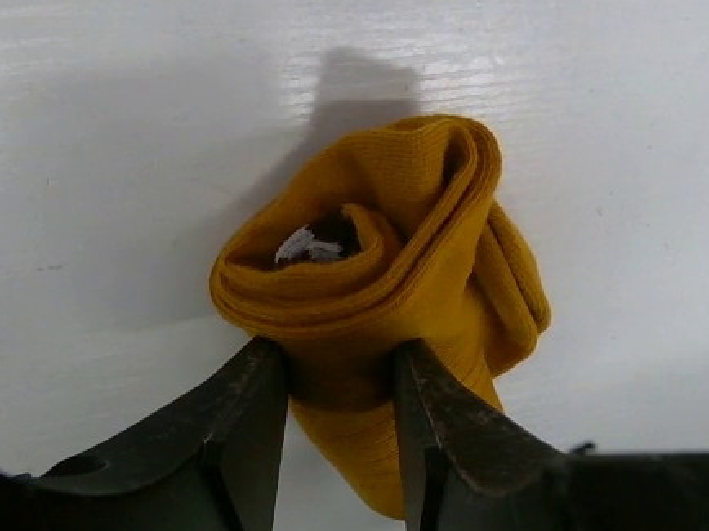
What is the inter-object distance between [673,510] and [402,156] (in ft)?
0.34

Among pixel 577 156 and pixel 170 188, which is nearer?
pixel 170 188

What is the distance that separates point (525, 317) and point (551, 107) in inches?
2.06

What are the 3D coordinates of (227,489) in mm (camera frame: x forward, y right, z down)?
(81, -16, 28)

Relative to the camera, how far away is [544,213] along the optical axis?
17.4 centimetres

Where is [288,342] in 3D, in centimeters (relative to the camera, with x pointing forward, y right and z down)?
(13.3, -1.4, 1.6)

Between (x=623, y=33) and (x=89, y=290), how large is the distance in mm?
139

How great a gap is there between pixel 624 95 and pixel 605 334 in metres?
0.08

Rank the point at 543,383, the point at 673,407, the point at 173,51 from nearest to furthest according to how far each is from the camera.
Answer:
the point at 173,51
the point at 543,383
the point at 673,407

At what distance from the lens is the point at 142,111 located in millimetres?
128

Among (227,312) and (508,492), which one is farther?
(227,312)

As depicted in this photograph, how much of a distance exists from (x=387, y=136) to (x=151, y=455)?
0.08 meters

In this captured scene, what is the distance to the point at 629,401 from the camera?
23.7 centimetres

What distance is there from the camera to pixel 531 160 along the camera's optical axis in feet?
0.54

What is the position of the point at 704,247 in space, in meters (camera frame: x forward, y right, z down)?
(0.202, 0.112, -0.006)

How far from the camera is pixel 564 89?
155 mm

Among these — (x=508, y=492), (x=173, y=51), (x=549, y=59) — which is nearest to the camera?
(x=508, y=492)

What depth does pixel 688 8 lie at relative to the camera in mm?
153

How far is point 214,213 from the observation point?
0.14 metres

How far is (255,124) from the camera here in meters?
0.14

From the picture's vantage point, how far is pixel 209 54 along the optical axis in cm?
12.6

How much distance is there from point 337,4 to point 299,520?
16.4 cm

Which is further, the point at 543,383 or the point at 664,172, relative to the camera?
the point at 543,383
